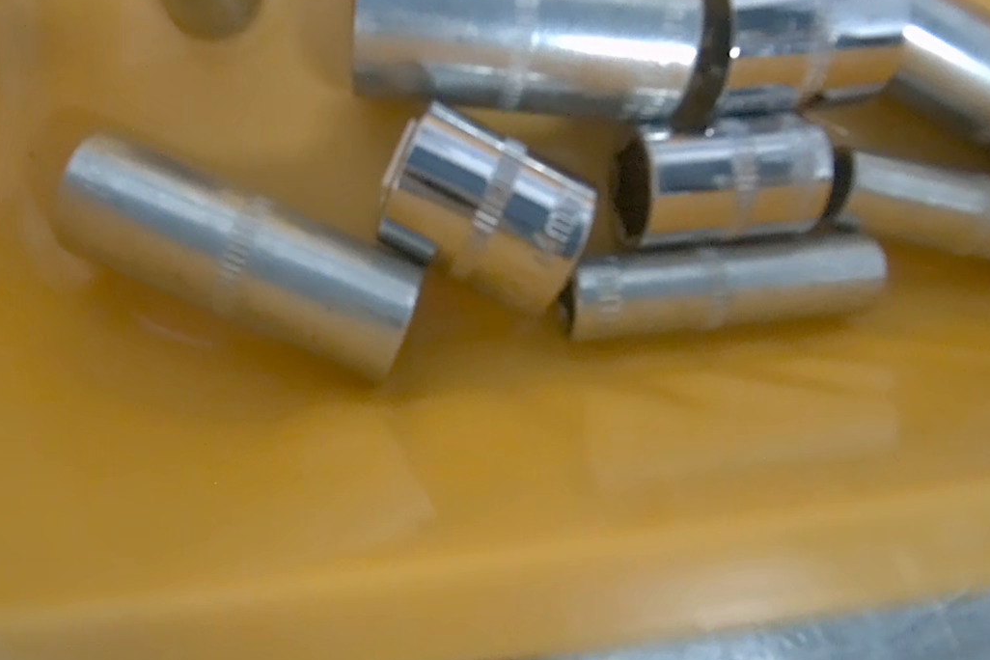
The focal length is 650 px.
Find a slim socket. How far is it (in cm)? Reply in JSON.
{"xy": [148, 216], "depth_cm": 8.1}
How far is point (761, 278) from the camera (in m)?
0.091
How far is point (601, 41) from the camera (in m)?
0.084
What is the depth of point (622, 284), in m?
0.089
